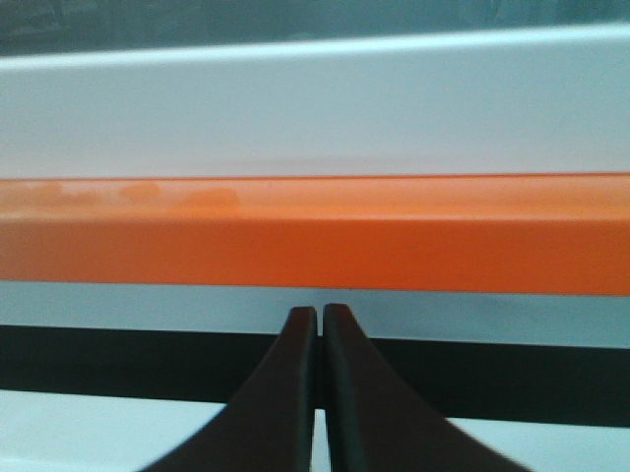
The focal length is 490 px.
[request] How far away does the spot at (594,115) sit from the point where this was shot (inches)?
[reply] 5in
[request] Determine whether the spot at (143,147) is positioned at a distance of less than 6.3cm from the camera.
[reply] no
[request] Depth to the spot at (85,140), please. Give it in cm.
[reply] 15cm
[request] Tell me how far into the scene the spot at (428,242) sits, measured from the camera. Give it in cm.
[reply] 12cm
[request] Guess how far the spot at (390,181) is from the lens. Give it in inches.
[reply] 5in
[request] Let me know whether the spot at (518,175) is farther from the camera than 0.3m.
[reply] no
